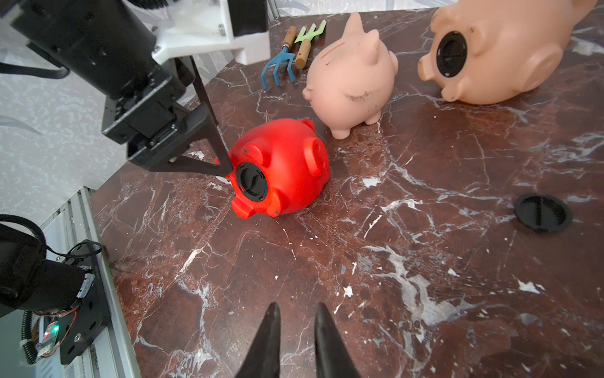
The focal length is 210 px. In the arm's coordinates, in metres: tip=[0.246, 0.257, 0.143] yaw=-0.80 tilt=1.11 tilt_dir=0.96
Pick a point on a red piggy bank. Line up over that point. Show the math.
Red piggy bank: at (288, 176)
Spot straight below the gripper: (347, 333)
Gap right in the picture ≈ -0.029 m
Gap up in the picture ≈ 0.118 m
Picture right, in the arm's axes = (cos(yaw), sin(yaw)) = (cos(-0.80), sin(-0.80)) = (0.697, -0.717)
Picture up, in the arm's axes = (-sin(yaw), cos(yaw)) = (0.717, 0.697)
Move = gap right × picture right + gap up × picture up = -0.029 × (0.697, -0.717) + 0.118 × (0.717, 0.697) = (0.064, 0.103) m
Target = tip + move = (0.246, 0.257) + (0.064, 0.103) = (0.310, 0.360) m
Distance to move = √(0.064² + 0.103²) = 0.121 m
Lined up before moving (within 0.02 m)? 0.121 ≥ 0.02, so no
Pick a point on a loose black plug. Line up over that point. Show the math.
Loose black plug: at (542, 213)
Spot straight below the gripper: (347, 333)
Gap right in the picture ≈ 0.184 m
Gap up in the picture ≈ 0.082 m
Picture right, in the arm's axes = (cos(yaw), sin(yaw)) = (cos(-0.80), sin(-0.80)) = (0.697, -0.717)
Picture up, in the arm's axes = (-sin(yaw), cos(yaw)) = (0.717, 0.697)
Move = gap right × picture right + gap up × picture up = 0.184 × (0.697, -0.717) + 0.082 × (0.717, 0.697) = (0.187, -0.075) m
Target = tip + move = (0.246, 0.257) + (0.187, -0.075) = (0.433, 0.182) m
Distance to move = √(0.187² + (-0.075)²) = 0.201 m
Lined up before moving (within 0.02 m)? 0.201 ≥ 0.02, so no
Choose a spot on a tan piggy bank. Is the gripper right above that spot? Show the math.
Tan piggy bank: at (352, 88)
Spot straight below the gripper: (347, 333)
Gap right in the picture ≈ 0.049 m
Gap up in the picture ≈ 0.226 m
Picture right, in the arm's axes = (cos(yaw), sin(yaw)) = (cos(-0.80), sin(-0.80)) = (0.697, -0.717)
Picture up, in the arm's axes = (-sin(yaw), cos(yaw)) = (0.717, 0.697)
Move = gap right × picture right + gap up × picture up = 0.049 × (0.697, -0.717) + 0.226 × (0.717, 0.697) = (0.196, 0.122) m
Target = tip + move = (0.246, 0.257) + (0.196, 0.122) = (0.442, 0.379) m
Distance to move = √(0.196² + 0.122²) = 0.231 m
Lined up (within 0.02 m)? 0.231 ≥ 0.02, so no
